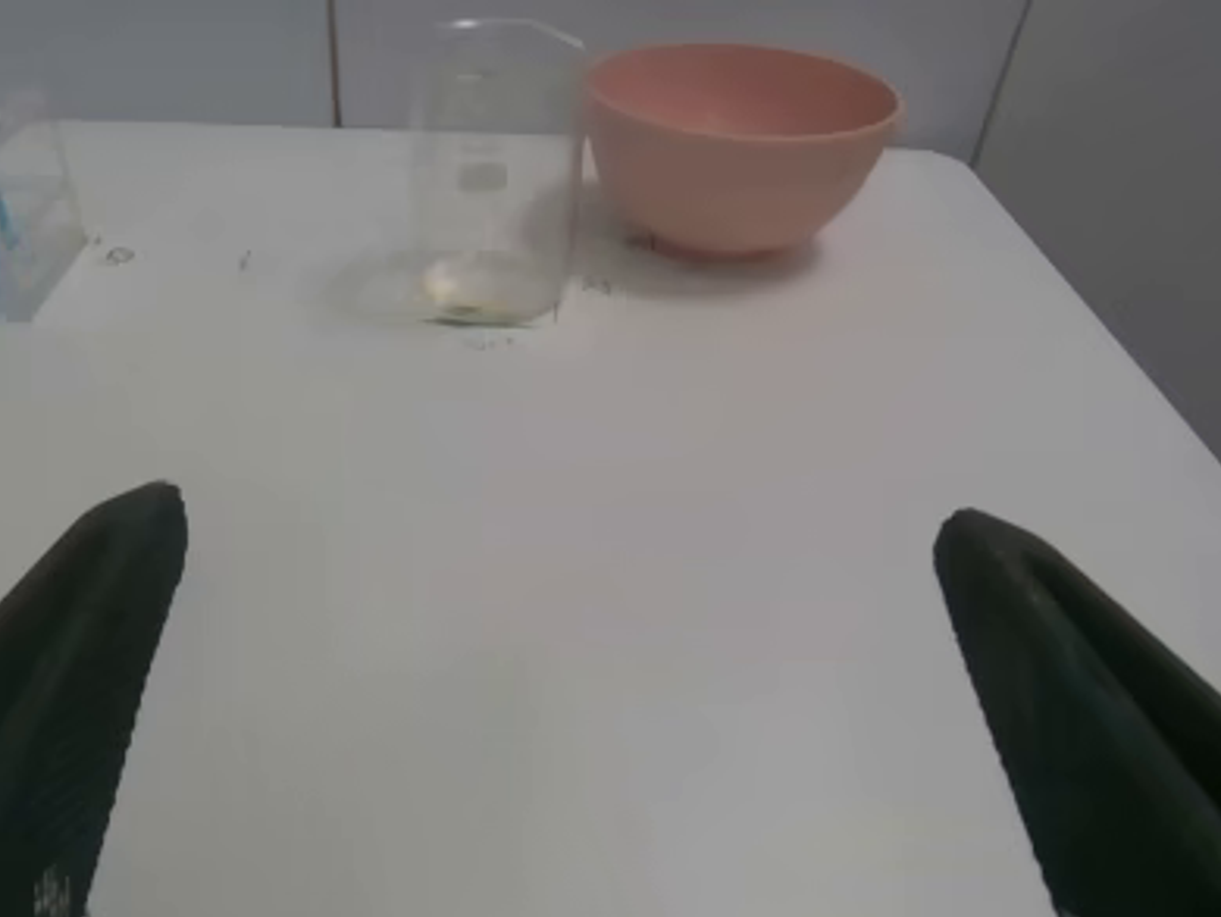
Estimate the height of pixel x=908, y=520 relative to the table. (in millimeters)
0
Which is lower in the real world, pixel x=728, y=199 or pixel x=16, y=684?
pixel x=728, y=199
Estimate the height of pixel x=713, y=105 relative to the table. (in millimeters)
45
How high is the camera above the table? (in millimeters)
220
